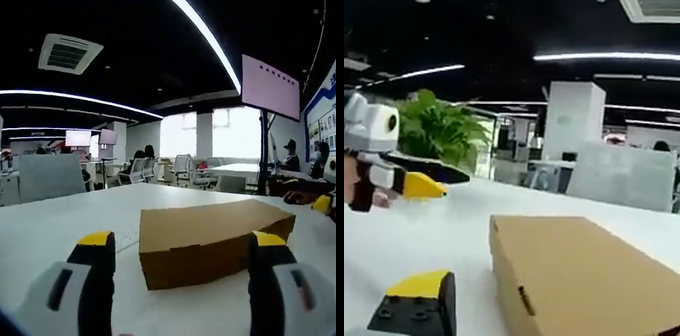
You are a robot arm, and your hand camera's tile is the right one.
Distance of the surface at (530,95) relative to the surface at (467,291)?
(a) 265.5 cm
(b) 518.5 cm
b
Distance of the surface at (514,87) relative to the potted plant at (443,133)?
(a) 196.2 cm
(b) 308.4 cm
(c) 484.9 cm
c
Distance of the surface at (561,286) relative to the surface at (429,123)?
(a) 32.9 cm
(b) 67.0 cm
(c) 47.0 cm
b
